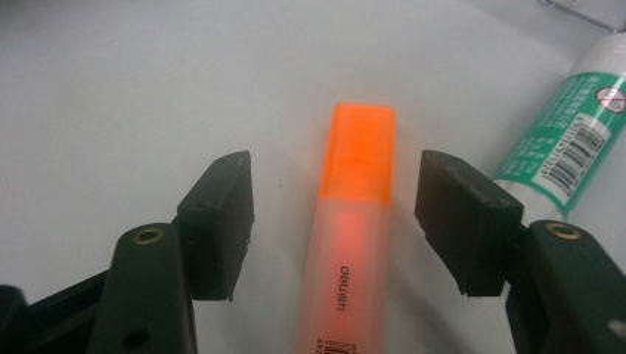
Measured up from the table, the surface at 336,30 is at 0 cm.
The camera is 11 cm above the table.
